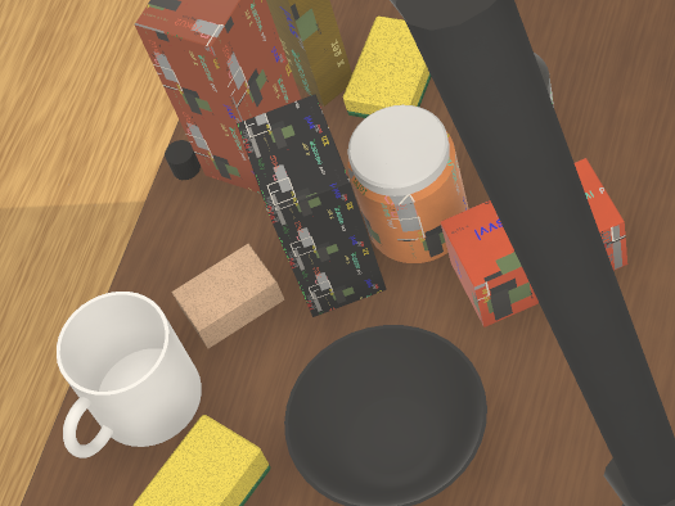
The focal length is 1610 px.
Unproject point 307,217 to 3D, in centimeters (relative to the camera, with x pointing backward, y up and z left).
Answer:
(-121.5, 2.7, 2.2)

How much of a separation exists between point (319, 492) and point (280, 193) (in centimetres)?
22.6

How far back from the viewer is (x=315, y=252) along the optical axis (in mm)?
1255

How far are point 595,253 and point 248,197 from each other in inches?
26.68

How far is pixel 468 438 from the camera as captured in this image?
4.015ft

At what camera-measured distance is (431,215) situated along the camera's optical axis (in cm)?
127.7

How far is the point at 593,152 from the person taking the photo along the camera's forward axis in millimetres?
1362

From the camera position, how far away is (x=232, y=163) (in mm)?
1381

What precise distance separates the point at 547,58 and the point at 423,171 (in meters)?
0.240

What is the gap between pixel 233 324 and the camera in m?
1.328

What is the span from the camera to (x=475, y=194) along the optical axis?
53.65 inches

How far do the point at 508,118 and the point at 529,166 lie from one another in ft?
0.127

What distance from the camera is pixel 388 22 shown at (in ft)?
4.734

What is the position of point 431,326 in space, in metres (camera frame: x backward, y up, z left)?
(-1.305, -0.060, -0.076)

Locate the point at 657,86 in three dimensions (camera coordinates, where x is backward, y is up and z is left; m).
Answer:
(-1.383, 0.142, -0.274)

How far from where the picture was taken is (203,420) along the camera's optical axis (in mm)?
1258
